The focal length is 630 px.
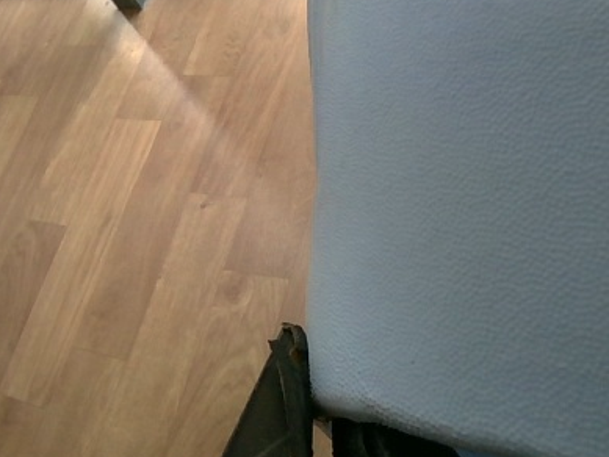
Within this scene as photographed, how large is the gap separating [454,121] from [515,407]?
0.03m

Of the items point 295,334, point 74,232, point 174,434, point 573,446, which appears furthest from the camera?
point 74,232

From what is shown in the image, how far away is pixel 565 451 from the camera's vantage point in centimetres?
6.4

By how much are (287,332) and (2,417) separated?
968 mm

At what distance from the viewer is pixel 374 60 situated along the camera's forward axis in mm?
79

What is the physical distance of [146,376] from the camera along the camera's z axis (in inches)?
33.55

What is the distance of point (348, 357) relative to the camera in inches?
3.04

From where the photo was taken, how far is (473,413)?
6.8 centimetres

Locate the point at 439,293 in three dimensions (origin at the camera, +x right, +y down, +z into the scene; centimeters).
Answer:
(1.5, 0.7, 7.0)

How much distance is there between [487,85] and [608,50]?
0.01m

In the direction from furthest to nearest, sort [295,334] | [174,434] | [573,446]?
1. [174,434]
2. [295,334]
3. [573,446]

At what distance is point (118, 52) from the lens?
119.3 cm

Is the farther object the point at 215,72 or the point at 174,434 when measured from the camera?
the point at 215,72

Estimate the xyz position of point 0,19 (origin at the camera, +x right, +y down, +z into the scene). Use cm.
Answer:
(-71.2, -49.0, 139.6)

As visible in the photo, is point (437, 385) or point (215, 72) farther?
point (215, 72)

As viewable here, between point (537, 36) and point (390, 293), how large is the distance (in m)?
0.03

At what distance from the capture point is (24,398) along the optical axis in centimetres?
90.7

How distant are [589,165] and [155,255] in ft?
3.00

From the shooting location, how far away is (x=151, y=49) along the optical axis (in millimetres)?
1164

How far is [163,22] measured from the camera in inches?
46.58

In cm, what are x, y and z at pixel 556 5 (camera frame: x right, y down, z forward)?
(2.6, -2.3, 6.6)

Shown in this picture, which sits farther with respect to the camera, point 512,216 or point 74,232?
point 74,232
